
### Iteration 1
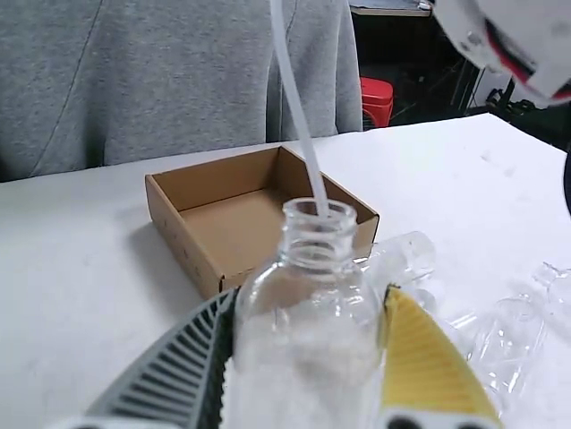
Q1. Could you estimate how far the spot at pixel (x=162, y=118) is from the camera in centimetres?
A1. around 47.2 centimeters

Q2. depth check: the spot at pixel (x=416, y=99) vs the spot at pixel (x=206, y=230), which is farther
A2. the spot at pixel (x=416, y=99)

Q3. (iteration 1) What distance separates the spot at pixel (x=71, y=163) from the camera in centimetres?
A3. around 47.1 centimeters

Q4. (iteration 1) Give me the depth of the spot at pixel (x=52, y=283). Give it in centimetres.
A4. around 33.3 centimeters


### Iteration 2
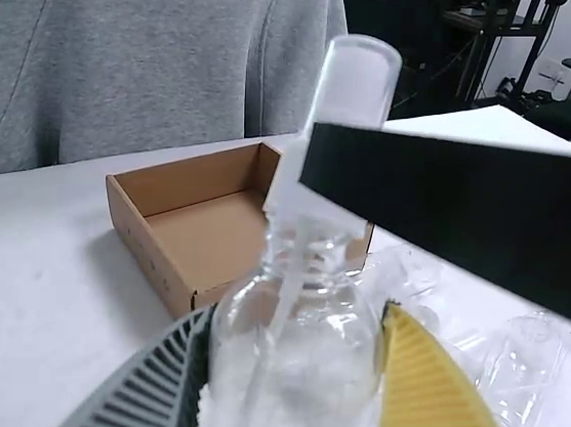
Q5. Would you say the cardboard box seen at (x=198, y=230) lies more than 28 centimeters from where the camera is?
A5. yes

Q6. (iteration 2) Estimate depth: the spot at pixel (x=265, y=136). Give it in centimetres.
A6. around 58.1 centimeters

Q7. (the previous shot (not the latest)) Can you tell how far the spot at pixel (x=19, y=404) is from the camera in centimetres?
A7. around 24.8 centimeters

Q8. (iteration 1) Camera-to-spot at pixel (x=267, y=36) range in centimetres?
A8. around 47.3 centimeters

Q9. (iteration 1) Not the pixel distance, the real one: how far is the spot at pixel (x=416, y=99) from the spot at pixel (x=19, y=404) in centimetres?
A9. around 214.3 centimeters

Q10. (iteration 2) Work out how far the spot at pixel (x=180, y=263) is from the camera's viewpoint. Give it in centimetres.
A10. around 36.9 centimeters

